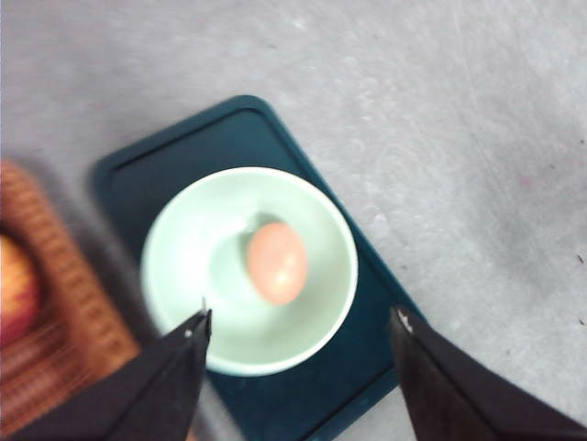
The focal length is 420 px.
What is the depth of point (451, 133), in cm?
40.8
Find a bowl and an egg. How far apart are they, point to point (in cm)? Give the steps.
Bowl: pixel (193, 262), depth ≈ 30.2 cm
Egg: pixel (276, 252), depth ≈ 30.0 cm
Offset across the image ≈ 6.1 cm
Depth offset = 30.2 - 30.0 = 0.2 cm
Straight-line distance = √(offset across the image² + depth offset²) = √(6.1² + 0.2²) = 6.1 cm
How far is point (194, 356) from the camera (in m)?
0.11
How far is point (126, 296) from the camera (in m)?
0.31
